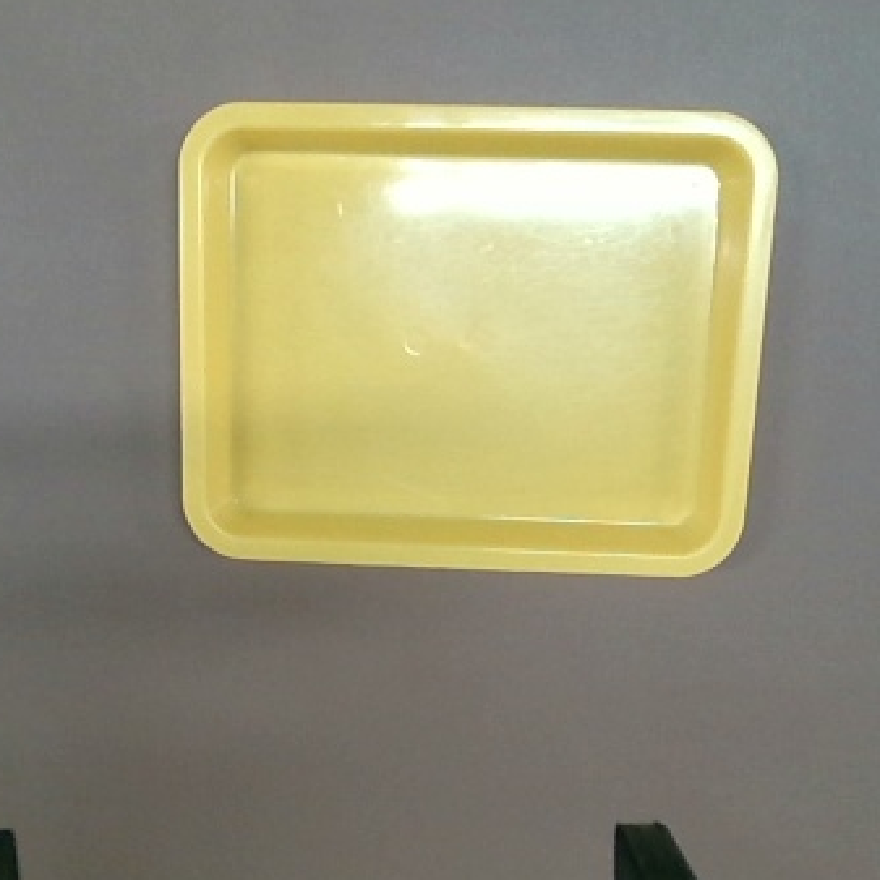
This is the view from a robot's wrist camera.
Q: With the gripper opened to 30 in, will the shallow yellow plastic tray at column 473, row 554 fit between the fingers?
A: yep
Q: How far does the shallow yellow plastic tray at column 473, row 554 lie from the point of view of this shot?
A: 60.3 cm
